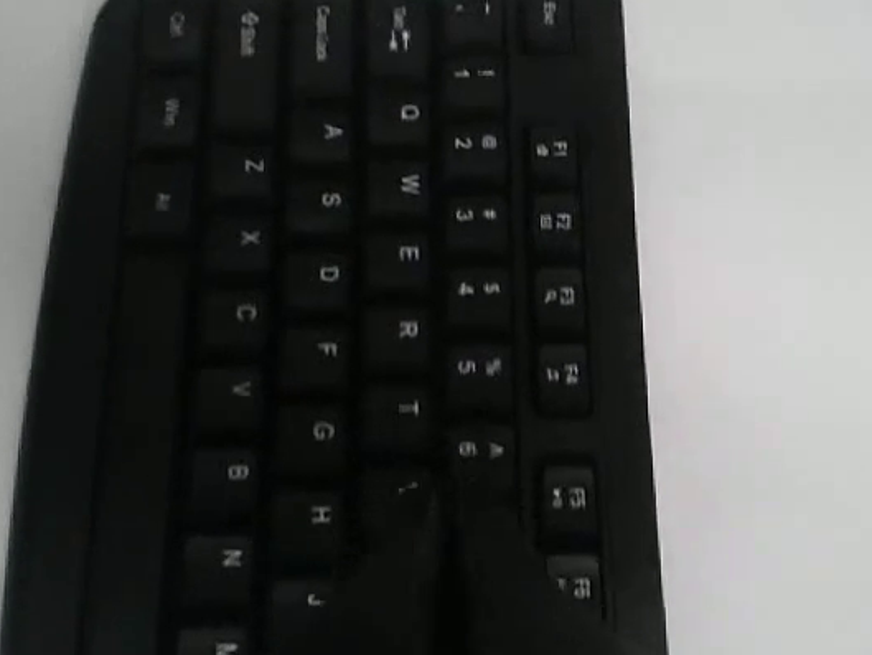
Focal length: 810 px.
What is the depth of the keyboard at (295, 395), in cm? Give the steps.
Actual span ~ 14.3 cm
Endpoints: (30, 395), (645, 395)
Span in pixels = 645 - 30 = 615 px
Distance from the camera = focal length * actual span / span in pixels = 810 * 14.3 / 615 = 18.8 cm
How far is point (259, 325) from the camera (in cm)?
18.8
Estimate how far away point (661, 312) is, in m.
0.210
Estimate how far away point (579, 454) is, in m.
0.182
